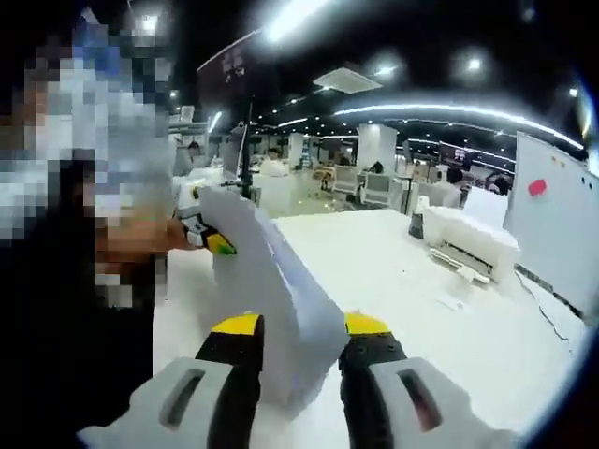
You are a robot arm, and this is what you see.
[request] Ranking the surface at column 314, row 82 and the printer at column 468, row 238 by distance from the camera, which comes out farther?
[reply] the surface at column 314, row 82
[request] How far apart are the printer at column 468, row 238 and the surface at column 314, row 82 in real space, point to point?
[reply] around 3.64 m
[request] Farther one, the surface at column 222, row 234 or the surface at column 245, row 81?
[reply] the surface at column 245, row 81
